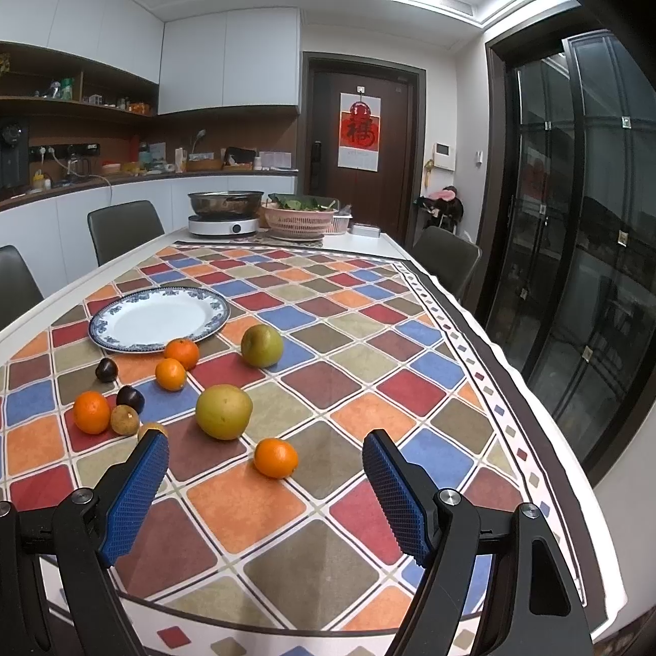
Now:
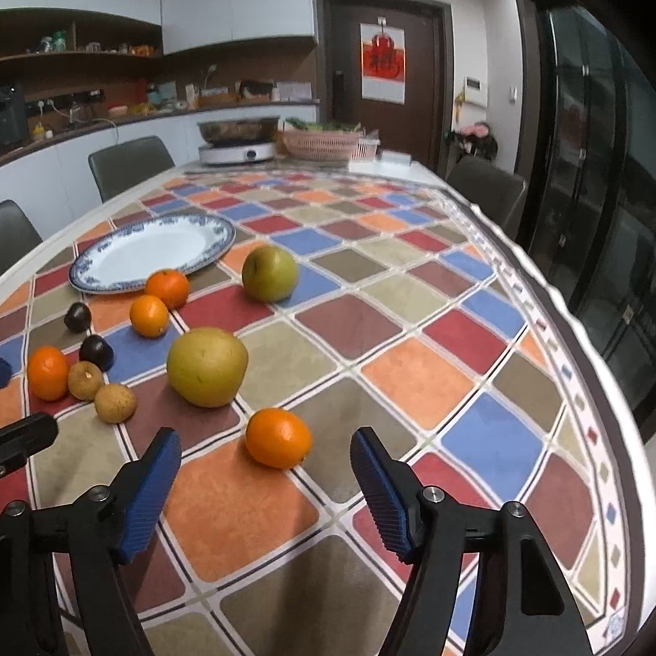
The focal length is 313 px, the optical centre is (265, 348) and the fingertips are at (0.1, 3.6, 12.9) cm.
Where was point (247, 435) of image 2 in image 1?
[255, 456]
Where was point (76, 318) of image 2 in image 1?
[105, 371]
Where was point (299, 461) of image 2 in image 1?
[290, 473]
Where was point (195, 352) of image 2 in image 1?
[219, 400]
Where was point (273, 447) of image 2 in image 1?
[274, 463]
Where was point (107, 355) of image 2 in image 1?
[141, 401]
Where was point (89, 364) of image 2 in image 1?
[128, 408]
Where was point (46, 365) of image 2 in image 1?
[94, 406]
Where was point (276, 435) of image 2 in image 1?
[275, 455]
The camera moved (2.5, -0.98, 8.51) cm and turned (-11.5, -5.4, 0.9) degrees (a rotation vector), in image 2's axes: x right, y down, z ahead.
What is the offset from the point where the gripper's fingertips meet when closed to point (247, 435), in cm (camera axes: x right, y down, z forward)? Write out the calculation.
In image 1: (255, 456)
Lens distortion: too large to triangulate
Depth ≈ 15.6 cm
Right of the camera ≈ -1.0 cm
Down from the camera ≈ 4.5 cm
From the fingertips = (right, down, depth) - fingertips = (-1.0, 4.5, 15.6) - (0.1, 3.6, 12.9) = (-1.1, 0.9, 2.7) cm
Between the fingers? no
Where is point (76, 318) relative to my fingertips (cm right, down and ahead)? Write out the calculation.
In image 1: (105, 371)
Lens distortion: too large to triangulate
Depth ≈ 24.5 cm
Right of the camera ≈ -17.2 cm
Down from the camera ≈ -2.7 cm
From the fingertips = (right, down, depth) - fingertips = (-17.2, -2.7, 24.5) - (0.1, 3.6, 12.9) = (-17.3, -6.3, 11.6) cm
Between the fingers? no
